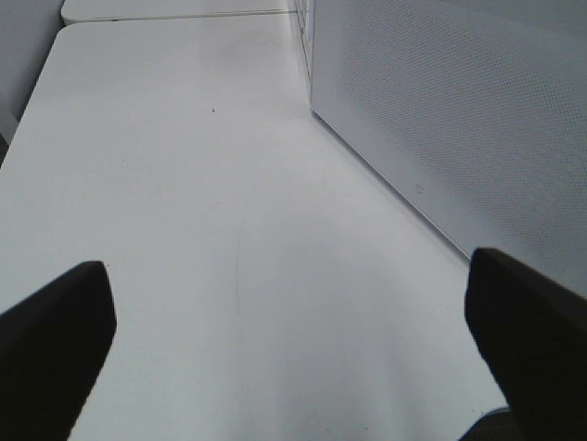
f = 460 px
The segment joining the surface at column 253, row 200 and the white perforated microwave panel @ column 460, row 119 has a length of 20.9 cm.
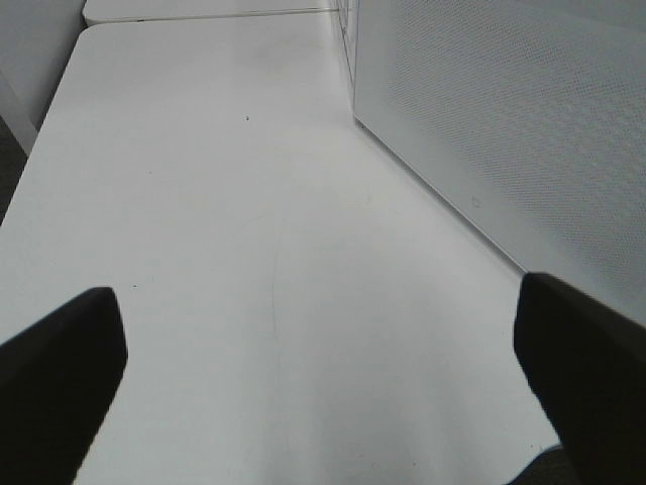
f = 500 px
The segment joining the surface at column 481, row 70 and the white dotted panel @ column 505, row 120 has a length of 3.9 cm.
